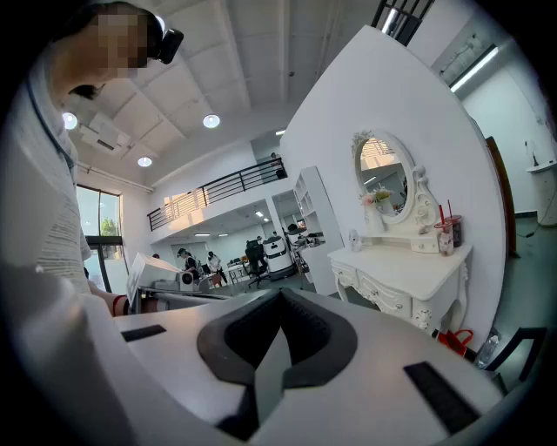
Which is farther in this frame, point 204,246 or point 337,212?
point 204,246

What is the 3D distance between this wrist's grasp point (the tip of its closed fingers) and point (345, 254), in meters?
1.062

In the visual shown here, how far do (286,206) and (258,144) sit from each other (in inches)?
103.63

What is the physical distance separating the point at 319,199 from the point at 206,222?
3.990 m

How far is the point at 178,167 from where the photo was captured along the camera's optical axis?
411.9cm

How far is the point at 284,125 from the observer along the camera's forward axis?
4226 millimetres

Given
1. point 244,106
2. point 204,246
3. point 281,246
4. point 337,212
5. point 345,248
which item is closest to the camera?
point 345,248

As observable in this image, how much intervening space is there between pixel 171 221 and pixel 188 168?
2190 millimetres

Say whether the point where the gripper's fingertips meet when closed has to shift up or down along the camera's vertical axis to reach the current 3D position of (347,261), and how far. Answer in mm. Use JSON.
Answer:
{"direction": "down", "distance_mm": 219}

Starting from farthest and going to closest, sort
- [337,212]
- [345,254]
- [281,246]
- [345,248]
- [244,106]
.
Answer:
1. [244,106]
2. [281,246]
3. [337,212]
4. [345,248]
5. [345,254]

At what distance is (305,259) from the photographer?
181.7cm

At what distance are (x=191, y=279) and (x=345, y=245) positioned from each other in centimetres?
189.2

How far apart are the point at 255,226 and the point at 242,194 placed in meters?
1.372

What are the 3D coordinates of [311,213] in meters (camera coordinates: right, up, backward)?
(0.496, 0.155, -2.170)

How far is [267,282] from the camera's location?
10.258 ft

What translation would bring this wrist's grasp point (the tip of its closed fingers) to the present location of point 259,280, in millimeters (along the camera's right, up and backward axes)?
(-553, -1429, -3070)

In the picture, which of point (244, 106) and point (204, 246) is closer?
point (244, 106)

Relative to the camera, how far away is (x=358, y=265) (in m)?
0.724

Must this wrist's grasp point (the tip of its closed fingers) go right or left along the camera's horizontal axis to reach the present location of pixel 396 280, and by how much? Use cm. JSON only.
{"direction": "right", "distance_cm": 47.7}

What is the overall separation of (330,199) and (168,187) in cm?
604.3

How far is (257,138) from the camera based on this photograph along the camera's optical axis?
14.643 feet

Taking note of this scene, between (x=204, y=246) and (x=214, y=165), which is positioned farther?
(x=204, y=246)

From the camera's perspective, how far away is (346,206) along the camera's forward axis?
1389 millimetres

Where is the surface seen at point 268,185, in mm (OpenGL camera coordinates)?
(-420, 1212, -4078)

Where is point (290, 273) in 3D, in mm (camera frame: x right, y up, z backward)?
(211, -1233, -3113)

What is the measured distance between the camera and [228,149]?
14.342 ft

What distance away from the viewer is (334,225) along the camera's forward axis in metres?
1.822
